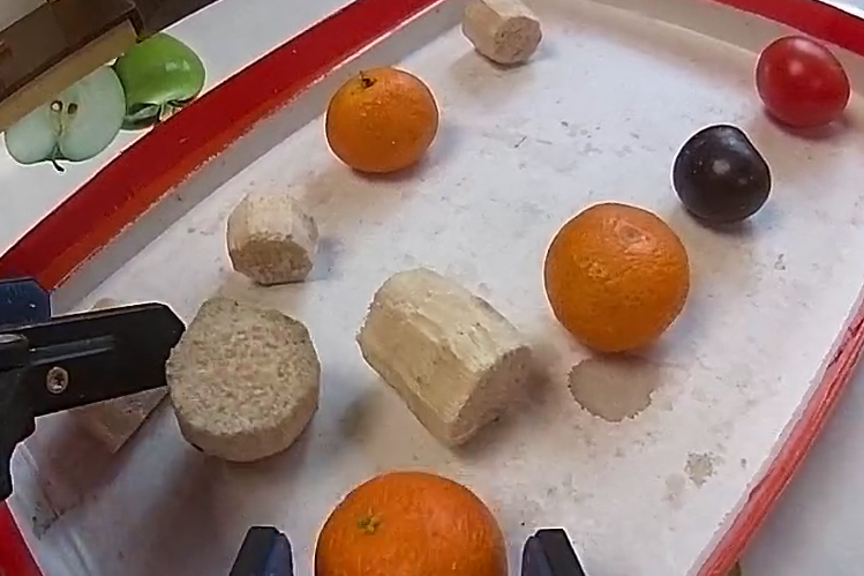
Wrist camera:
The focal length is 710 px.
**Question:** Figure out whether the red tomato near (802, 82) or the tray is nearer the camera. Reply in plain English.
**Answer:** Out of the tray and the red tomato near (802, 82), closest to the camera is the tray.

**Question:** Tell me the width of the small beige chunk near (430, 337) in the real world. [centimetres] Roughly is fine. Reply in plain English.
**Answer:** Measured across, the small beige chunk near (430, 337) comes to 4cm.

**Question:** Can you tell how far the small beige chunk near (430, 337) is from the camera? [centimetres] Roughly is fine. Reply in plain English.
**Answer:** The small beige chunk near (430, 337) appears at a camera distance of 15cm.

